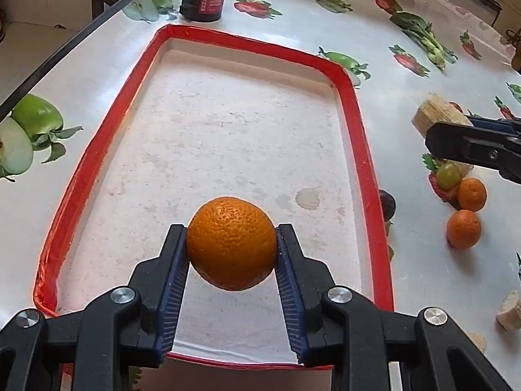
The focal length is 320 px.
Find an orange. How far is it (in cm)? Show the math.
Pixel: (231, 242)
Opposite edges: (185, 244), (277, 244)
Span in pixels = 277 − 185 = 92 px
Real span ≈ 3.2 cm
Distance = focal length × real span / span in pixels = 320 × 3.2 / 92 = 11.1 cm
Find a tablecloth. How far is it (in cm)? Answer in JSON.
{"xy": [429, 278], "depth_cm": 21.3}
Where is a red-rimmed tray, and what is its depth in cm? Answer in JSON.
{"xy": [353, 99], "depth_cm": 30.6}
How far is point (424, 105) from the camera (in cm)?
15.4
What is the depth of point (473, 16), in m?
0.596
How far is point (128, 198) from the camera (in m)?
0.215
